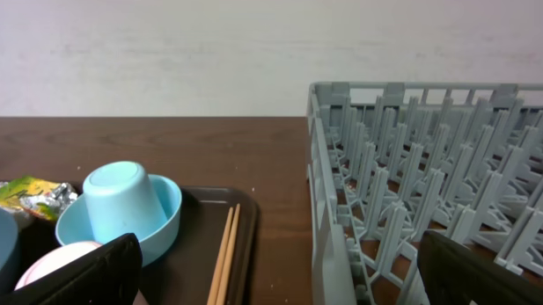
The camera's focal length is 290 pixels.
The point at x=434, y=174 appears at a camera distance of 0.275 m.
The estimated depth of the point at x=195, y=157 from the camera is 0.479 m.
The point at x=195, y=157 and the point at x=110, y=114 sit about 0.301 m from each other.
